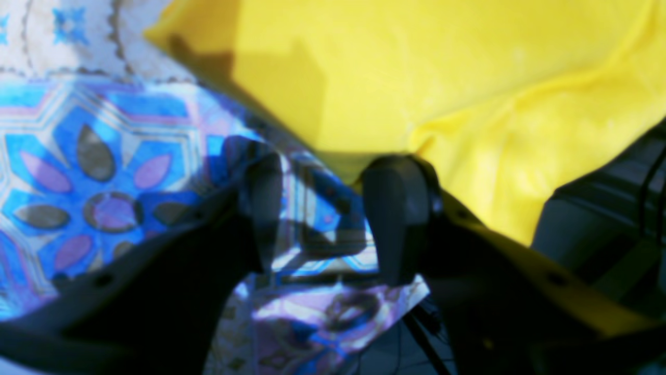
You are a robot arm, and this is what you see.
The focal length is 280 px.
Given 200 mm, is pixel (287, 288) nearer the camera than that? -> Yes
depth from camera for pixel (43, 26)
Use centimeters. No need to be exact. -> 7 cm
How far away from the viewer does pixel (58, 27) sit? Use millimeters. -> 72 mm
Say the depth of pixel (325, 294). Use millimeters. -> 134 mm
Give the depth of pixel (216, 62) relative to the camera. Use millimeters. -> 87 mm
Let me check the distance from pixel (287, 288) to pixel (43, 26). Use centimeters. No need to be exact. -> 12 cm
